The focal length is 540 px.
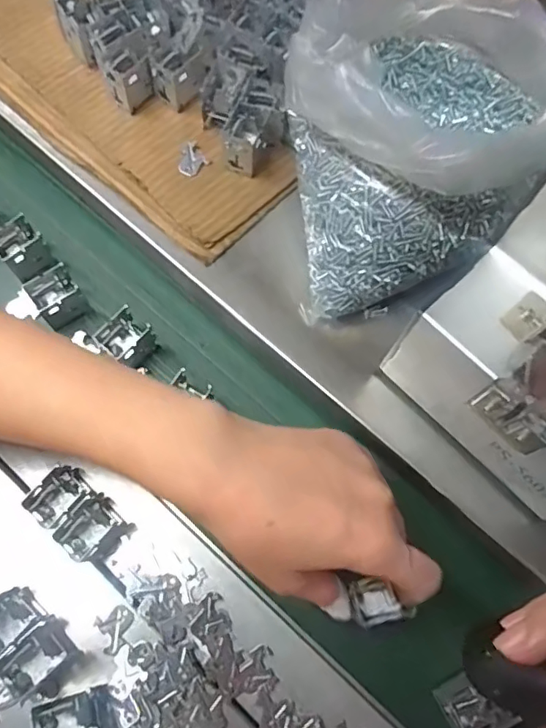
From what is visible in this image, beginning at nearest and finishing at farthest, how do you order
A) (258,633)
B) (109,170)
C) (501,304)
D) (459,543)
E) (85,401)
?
(85,401), (501,304), (258,633), (459,543), (109,170)

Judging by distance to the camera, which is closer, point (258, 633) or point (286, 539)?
point (286, 539)

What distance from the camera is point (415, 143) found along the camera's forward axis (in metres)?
0.261

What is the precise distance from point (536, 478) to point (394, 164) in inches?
6.78

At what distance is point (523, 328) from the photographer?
25.4cm

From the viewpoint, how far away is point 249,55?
364 mm

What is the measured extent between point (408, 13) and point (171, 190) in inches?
6.75

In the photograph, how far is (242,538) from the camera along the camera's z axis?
0.760 ft

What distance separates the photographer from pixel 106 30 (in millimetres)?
362

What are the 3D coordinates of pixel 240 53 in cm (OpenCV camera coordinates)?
(-2.2, -20.4, 36.4)

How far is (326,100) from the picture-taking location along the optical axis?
280mm

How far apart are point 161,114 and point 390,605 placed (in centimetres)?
34.6

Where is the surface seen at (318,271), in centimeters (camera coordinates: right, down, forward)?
(2.7, -5.5, 32.8)

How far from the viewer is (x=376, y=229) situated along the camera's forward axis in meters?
0.304

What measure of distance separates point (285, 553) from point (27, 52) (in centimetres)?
38.7

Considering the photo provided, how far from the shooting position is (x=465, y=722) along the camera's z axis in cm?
26.8

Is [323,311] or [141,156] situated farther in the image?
[141,156]

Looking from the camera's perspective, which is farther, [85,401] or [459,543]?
[459,543]

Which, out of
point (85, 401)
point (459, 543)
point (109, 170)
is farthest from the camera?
point (109, 170)

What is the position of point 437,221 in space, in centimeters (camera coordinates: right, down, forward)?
(8.9, -7.7, 30.0)

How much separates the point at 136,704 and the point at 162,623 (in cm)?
4.0

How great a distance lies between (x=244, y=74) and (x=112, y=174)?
0.108m

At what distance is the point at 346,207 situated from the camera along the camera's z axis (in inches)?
12.15
